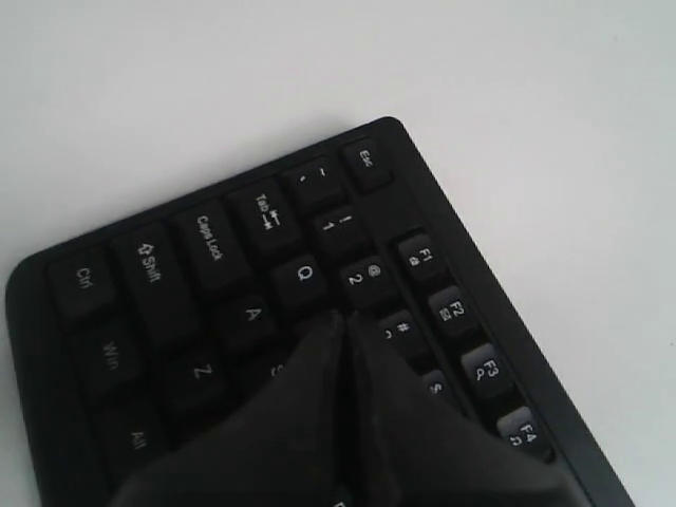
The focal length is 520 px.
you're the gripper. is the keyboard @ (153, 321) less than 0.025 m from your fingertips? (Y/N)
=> N.
